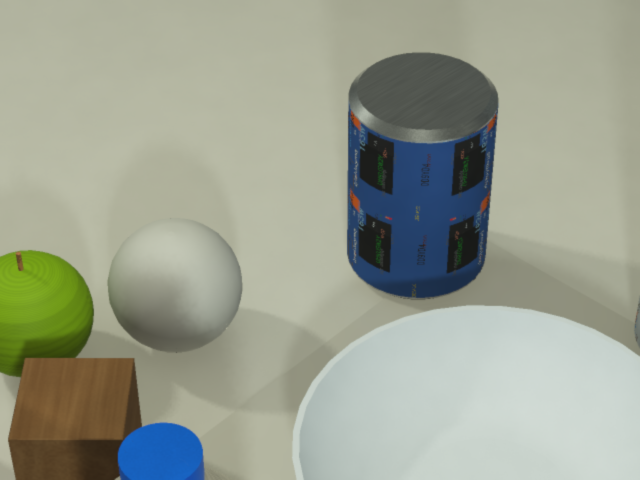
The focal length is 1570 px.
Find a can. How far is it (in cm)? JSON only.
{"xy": [420, 174], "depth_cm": 76.0}
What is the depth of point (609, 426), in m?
0.730
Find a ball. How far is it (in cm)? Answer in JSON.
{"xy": [175, 285], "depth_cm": 74.7}
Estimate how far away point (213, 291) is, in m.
0.755
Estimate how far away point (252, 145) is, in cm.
92.2
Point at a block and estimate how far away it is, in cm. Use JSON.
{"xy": [73, 418], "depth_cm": 68.8}
